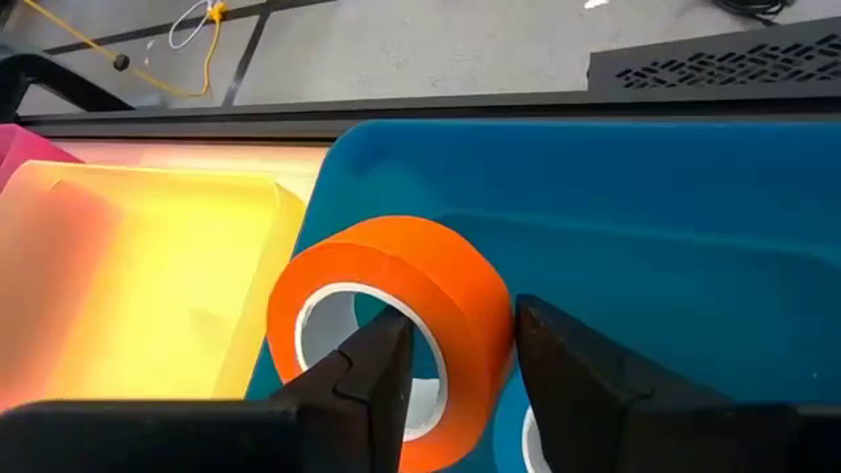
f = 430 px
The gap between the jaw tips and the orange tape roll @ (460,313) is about 2.2cm.
